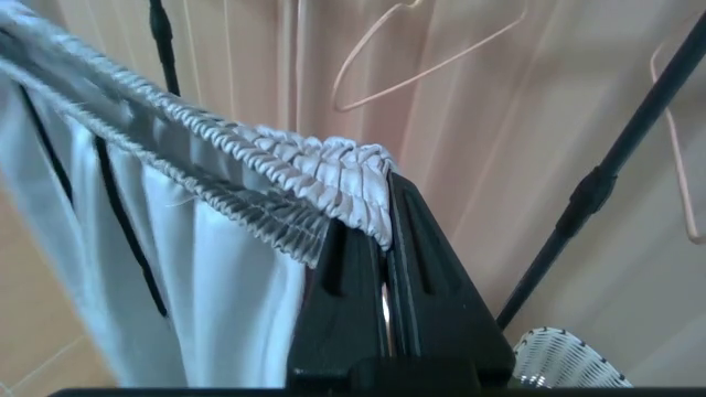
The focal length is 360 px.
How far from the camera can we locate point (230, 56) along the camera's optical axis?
0.852 metres

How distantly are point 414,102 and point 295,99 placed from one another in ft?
1.024

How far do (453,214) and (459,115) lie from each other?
0.255m

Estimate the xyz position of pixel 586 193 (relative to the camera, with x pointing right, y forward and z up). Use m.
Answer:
(0.258, 0.390, 0.006)

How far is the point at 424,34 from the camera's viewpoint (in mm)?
636

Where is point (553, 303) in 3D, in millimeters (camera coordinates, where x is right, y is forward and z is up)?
(479, 845, -249)

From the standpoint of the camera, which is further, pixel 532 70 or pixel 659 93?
pixel 532 70

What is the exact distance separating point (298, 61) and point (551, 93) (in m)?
0.498

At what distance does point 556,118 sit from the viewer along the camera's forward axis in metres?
0.635

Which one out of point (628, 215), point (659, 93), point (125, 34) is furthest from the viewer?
point (125, 34)

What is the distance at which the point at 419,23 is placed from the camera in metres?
0.628

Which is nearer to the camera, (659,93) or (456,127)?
(659,93)

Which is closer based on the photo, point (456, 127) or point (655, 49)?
point (655, 49)

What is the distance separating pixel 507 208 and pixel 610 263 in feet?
0.783

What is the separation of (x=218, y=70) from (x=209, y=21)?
115 mm

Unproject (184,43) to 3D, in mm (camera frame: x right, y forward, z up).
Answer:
(-425, 903, 396)

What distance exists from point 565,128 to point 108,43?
1214 millimetres

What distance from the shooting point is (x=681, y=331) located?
0.759 meters

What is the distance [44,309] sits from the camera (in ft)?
3.259

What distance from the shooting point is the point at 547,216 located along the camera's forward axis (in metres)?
0.760

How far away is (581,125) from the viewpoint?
2.038 ft

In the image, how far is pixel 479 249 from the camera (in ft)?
2.946

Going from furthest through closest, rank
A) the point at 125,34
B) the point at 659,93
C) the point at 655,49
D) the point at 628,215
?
the point at 125,34, the point at 628,215, the point at 655,49, the point at 659,93
